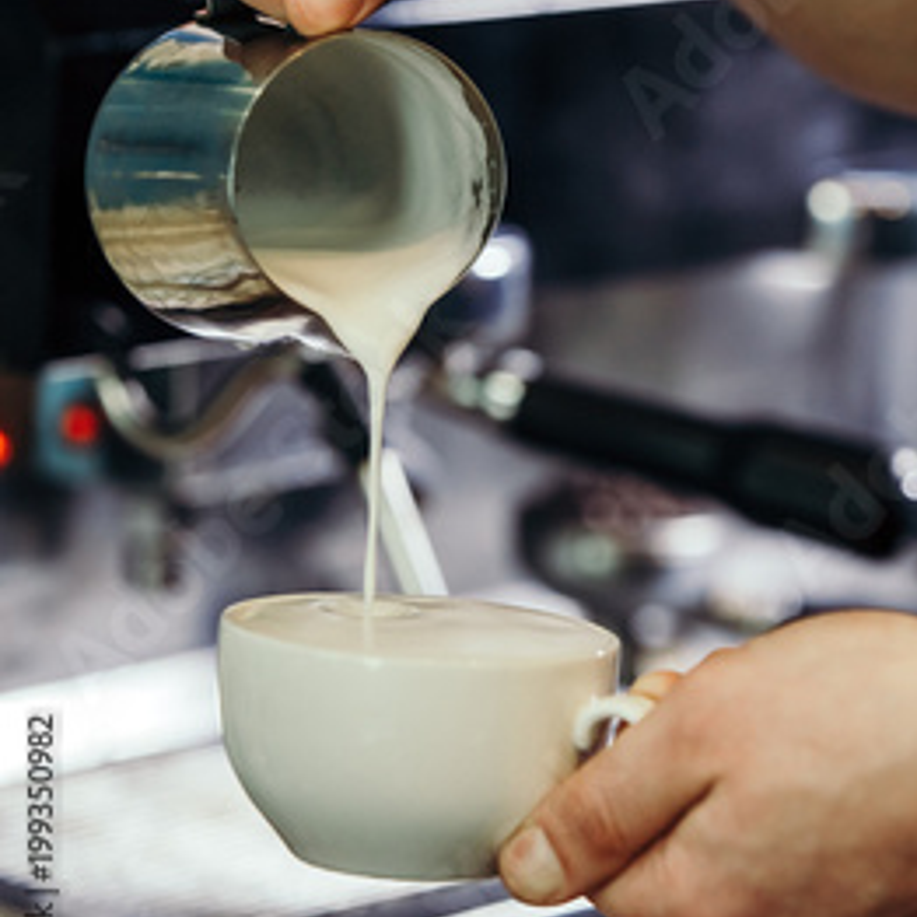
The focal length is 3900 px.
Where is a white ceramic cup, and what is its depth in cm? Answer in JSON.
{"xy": [411, 722], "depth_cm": 95.4}
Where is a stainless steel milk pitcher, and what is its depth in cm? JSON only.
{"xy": [278, 162], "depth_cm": 95.4}
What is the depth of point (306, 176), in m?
0.969
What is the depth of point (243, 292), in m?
0.952
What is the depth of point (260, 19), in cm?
93.3
